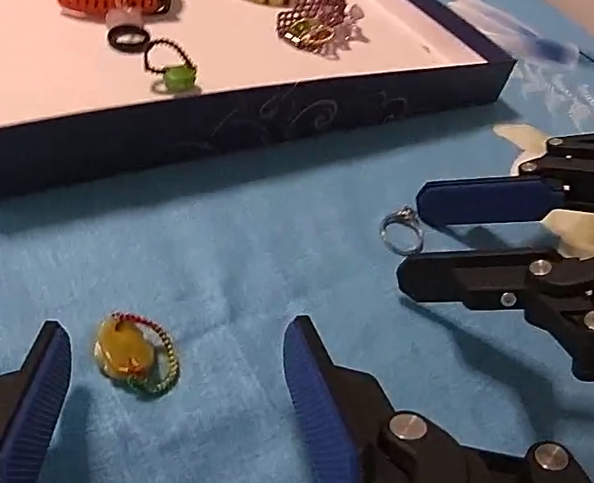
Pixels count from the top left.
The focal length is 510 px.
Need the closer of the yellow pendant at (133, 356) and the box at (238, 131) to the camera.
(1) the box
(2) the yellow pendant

(2) the yellow pendant

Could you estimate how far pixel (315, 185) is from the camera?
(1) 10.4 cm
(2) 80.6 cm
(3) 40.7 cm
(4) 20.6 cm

(4) 20.6 cm

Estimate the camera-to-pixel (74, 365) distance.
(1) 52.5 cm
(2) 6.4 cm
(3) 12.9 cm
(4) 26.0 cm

(3) 12.9 cm

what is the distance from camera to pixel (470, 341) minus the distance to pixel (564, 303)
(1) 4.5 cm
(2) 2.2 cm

(1) 4.5 cm

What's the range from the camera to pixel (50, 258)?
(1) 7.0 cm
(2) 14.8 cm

(2) 14.8 cm

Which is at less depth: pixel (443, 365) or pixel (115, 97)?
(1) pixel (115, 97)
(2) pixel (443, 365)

(2) pixel (443, 365)

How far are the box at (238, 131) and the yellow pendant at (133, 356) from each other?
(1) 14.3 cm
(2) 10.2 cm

(2) 10.2 cm

